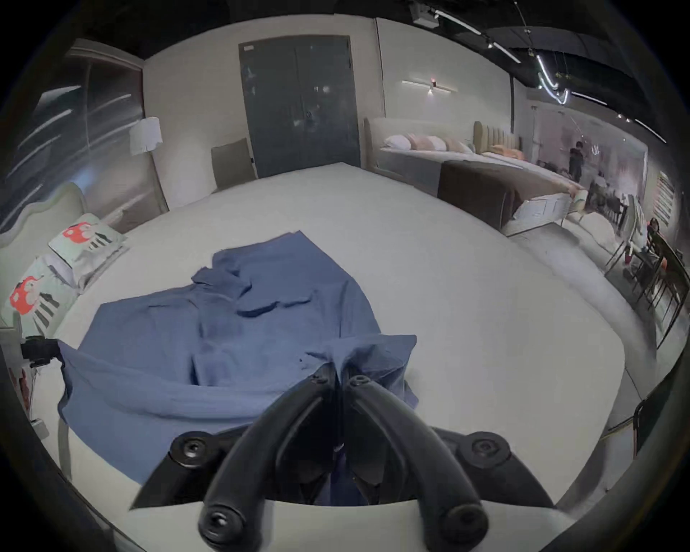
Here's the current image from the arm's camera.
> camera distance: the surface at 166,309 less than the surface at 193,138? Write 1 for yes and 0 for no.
1
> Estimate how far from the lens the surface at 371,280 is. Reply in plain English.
Looks like 27.3 centimeters.
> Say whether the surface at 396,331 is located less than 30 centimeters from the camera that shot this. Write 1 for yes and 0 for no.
1
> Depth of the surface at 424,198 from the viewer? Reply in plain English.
Maybe 54.1 centimeters.
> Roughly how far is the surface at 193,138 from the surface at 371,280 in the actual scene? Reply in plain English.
About 290.2 centimeters apart.
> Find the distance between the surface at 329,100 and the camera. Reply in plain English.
It's about 200.8 centimeters away.
